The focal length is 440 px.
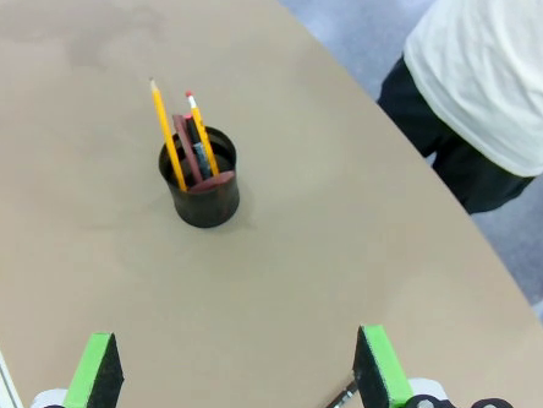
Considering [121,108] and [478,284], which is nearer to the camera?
[478,284]

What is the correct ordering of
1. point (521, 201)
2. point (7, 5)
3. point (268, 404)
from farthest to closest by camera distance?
1. point (521, 201)
2. point (7, 5)
3. point (268, 404)

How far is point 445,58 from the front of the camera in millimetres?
671

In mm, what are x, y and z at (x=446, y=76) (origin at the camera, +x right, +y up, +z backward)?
(294, 210, -681)

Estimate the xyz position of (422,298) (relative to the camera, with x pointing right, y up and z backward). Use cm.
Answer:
(18.2, -11.1, -50.3)

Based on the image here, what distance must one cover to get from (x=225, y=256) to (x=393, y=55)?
5.559ft

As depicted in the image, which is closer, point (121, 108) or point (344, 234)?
point (344, 234)

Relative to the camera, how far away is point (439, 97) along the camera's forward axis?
2.359 ft

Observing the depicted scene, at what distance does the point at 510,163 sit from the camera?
70.1 cm

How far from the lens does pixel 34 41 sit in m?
0.665

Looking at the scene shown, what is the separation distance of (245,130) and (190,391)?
33.9 centimetres

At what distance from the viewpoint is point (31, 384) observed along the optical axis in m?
0.440

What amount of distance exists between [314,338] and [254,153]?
0.807 ft

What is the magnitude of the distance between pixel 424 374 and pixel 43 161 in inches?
22.39

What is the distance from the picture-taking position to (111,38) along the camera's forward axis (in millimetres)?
663

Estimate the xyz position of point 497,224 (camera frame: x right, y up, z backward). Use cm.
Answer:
(88.1, -7.5, -157.8)

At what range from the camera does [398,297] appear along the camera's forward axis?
0.503 meters

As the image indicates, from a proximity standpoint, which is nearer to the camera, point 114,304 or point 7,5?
point 114,304

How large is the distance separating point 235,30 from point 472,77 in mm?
384

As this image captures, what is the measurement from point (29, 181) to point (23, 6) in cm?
41.2

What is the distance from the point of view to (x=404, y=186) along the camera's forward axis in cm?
56.3

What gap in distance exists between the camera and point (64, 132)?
58.4 centimetres

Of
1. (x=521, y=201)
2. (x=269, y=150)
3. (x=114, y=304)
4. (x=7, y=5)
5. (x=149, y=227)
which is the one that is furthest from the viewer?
(x=521, y=201)
